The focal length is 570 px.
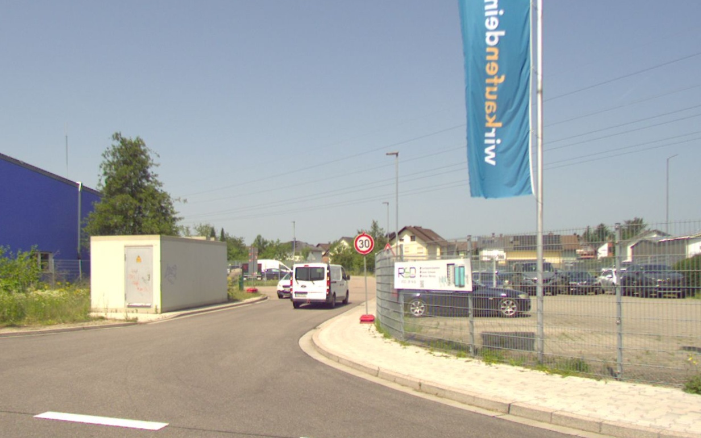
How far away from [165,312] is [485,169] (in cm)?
1488

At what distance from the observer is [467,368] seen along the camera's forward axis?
30.6 ft

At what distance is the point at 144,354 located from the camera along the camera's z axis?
11214 mm

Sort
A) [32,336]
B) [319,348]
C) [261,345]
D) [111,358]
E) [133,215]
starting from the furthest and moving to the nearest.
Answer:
[133,215] → [32,336] → [261,345] → [319,348] → [111,358]

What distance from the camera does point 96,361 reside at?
1015cm

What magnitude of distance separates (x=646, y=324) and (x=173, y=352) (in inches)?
514

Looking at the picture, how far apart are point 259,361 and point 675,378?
6.60 metres

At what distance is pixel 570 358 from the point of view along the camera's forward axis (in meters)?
10.5

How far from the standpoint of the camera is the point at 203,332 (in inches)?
646

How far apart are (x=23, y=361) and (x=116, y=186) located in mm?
24503

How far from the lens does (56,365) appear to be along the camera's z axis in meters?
9.54

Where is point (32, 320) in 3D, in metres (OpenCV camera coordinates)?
(-10.09, 3.09, 16.73)

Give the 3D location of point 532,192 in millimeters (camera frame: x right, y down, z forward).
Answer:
(2843, -384, 9556)

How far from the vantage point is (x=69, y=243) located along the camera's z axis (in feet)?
111

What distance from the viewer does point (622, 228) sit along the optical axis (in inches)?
321

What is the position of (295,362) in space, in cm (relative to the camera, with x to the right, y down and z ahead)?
(-105, 268, 1070)

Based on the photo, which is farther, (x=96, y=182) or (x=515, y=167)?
(x=96, y=182)

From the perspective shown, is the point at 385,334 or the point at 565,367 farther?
the point at 385,334

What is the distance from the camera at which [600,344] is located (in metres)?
12.0

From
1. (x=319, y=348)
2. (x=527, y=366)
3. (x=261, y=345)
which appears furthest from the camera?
(x=261, y=345)

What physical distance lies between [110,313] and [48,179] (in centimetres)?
1594

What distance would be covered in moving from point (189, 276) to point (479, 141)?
16.2 m

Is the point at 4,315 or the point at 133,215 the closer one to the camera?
the point at 4,315
